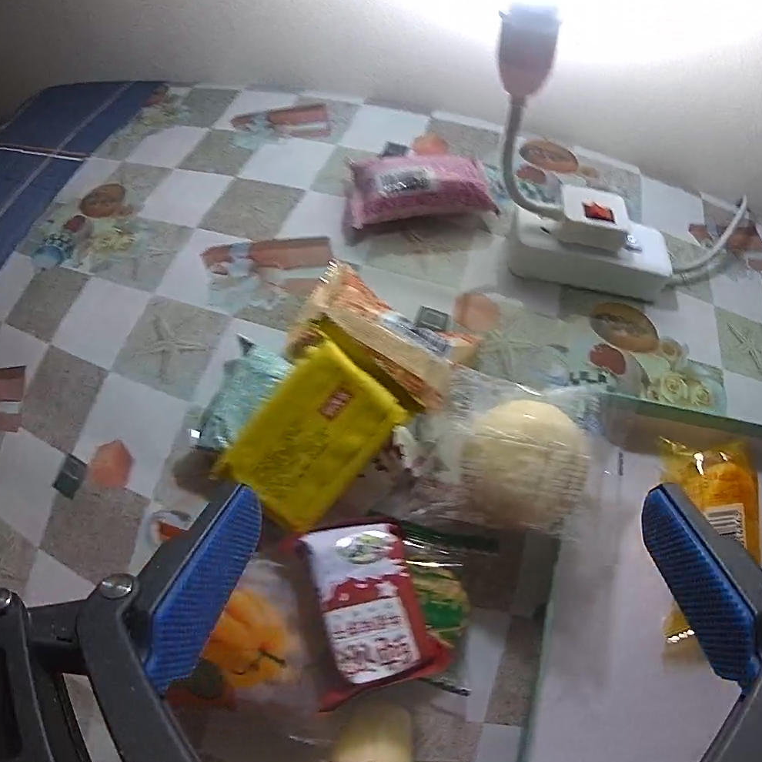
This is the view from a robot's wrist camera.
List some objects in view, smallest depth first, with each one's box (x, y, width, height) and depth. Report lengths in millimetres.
- red white snack package: [299, 521, 153, 189], 160 mm
- yellow snack package: [216, 339, 193, 194], 193 mm
- green snack package: [399, 523, 99, 173], 207 mm
- yellow snack package: [660, 439, 101, 205], 219 mm
- green snack package: [196, 337, 96, 116], 228 mm
- orange snack wrapper: [286, 261, 192, 149], 238 mm
- pink snack package: [346, 155, 152, 75], 299 mm
- white power strip: [508, 206, 165, 95], 302 mm

